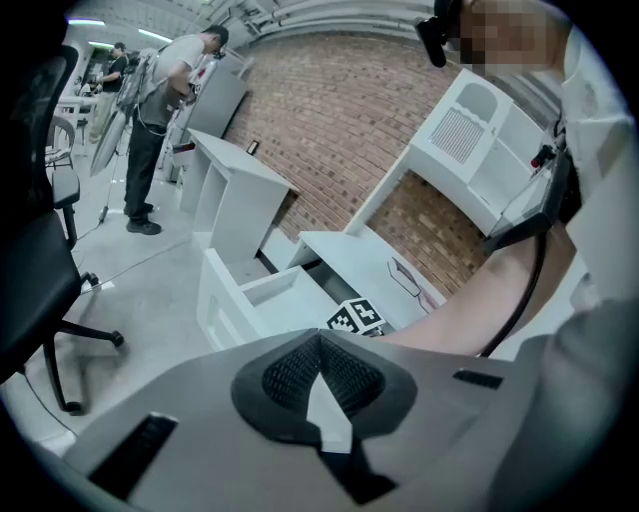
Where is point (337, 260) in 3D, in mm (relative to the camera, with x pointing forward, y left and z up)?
(409, -54, -13)

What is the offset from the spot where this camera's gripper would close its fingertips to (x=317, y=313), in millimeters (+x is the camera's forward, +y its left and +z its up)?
(378, 12, -140)

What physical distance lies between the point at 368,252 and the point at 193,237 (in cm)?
131.6

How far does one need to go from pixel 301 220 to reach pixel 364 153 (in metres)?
0.676

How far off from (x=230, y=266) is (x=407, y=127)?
161.6 centimetres

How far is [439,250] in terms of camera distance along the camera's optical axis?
765 millimetres

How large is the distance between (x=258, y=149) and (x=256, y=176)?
0.843 m

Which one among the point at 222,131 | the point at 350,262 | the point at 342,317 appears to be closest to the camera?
the point at 342,317

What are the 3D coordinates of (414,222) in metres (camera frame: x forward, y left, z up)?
(0.812, -0.583, 0.202)

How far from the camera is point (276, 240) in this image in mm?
1252

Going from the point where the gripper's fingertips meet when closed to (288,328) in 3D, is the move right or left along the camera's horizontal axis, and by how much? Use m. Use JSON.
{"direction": "left", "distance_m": 0.091}

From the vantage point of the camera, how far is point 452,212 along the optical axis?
69.5 cm

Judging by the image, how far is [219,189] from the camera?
0.945 metres

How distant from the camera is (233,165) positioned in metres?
0.647

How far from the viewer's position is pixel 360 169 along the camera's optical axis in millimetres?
910

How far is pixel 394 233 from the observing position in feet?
2.880

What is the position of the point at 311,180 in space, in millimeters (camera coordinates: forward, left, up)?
(1085, 56, 578)

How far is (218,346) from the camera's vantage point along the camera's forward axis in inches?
9.45

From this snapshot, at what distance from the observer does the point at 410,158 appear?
61.2 centimetres

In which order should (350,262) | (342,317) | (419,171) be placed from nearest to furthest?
(342,317), (350,262), (419,171)

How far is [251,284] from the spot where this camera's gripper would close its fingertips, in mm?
278

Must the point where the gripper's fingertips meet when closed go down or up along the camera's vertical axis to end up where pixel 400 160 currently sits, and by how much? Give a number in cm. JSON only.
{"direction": "up", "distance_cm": 47.5}

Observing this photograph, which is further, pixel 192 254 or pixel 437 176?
pixel 192 254

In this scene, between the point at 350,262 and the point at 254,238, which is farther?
the point at 254,238

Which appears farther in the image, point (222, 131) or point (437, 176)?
point (222, 131)

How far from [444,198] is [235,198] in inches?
48.03

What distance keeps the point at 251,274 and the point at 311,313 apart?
34.23 inches
